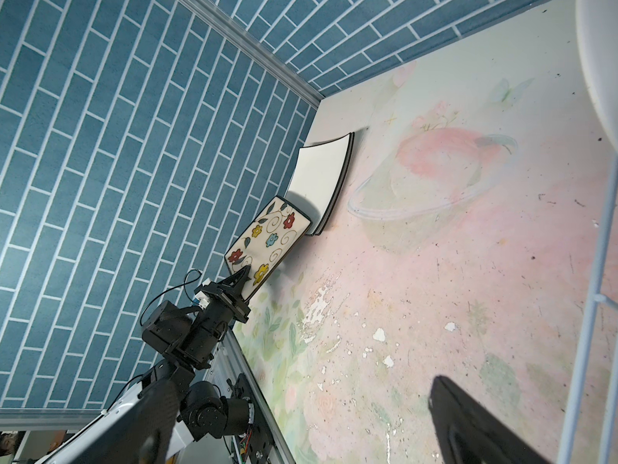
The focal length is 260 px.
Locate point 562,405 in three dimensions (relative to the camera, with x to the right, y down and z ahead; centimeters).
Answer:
(21.4, 13.7, 22.7)

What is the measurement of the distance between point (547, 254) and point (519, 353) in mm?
95

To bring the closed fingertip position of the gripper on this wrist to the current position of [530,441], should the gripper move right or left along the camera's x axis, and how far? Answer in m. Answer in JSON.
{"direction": "right", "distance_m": 0.198}

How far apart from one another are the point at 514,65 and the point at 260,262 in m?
0.494

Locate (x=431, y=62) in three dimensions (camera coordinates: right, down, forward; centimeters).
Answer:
(21.5, -27.9, 48.2)

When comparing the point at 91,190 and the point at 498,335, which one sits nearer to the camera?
the point at 498,335

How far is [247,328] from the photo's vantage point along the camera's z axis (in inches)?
27.94

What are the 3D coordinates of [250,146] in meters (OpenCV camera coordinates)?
(-0.175, -0.232, 0.766)

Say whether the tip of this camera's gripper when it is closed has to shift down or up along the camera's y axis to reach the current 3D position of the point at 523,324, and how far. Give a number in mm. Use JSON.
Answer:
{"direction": "down", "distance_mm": 32}

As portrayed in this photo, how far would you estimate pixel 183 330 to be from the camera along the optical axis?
1.429 feet

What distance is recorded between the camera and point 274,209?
2.047 feet

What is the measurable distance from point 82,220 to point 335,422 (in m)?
0.678

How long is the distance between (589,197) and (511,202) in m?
0.060

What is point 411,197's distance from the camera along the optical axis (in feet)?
1.383

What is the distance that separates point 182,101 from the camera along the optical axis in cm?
66.0

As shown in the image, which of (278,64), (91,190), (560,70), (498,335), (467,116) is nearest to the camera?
(498,335)

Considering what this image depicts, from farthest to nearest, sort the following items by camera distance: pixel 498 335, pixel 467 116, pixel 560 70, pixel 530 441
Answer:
pixel 467 116, pixel 560 70, pixel 498 335, pixel 530 441

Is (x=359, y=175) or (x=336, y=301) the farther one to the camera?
(x=359, y=175)

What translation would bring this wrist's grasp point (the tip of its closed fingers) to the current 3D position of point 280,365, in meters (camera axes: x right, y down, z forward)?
(-0.057, 0.210, 0.446)

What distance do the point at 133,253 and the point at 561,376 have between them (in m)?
0.802

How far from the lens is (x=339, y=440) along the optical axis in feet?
1.233

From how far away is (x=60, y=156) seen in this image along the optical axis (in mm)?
554

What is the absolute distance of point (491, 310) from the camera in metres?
0.289

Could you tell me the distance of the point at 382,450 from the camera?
0.325 metres

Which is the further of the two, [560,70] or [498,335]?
[560,70]

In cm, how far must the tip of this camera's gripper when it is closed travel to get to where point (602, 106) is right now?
19.8

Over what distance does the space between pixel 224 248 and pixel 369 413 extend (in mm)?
571
